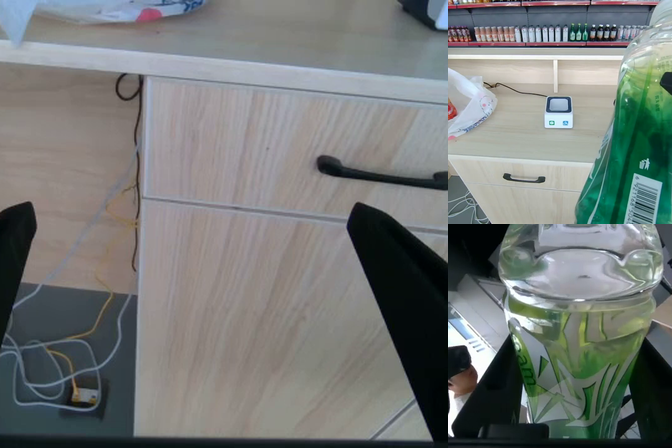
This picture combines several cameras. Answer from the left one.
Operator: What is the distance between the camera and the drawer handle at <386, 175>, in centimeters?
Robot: about 40.3 cm
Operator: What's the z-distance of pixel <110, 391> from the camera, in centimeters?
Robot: about 108.7 cm
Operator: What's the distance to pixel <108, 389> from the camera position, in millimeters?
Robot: about 1089 mm
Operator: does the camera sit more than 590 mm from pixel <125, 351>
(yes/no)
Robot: yes
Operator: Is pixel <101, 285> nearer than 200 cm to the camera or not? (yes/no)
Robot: yes
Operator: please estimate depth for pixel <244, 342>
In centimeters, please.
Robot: about 61.7 cm
